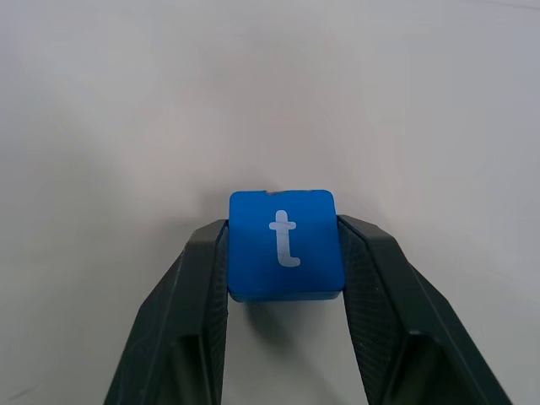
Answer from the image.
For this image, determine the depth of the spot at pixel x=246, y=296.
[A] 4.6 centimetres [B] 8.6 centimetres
B
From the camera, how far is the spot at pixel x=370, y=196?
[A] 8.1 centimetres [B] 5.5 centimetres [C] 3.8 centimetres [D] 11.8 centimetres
D
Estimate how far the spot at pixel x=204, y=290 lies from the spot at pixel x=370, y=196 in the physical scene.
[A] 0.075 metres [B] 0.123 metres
A
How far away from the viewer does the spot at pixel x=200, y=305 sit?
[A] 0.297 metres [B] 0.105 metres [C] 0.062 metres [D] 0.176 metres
C
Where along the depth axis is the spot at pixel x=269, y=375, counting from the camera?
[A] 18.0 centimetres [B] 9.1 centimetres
B
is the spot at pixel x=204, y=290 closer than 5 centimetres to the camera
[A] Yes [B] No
B
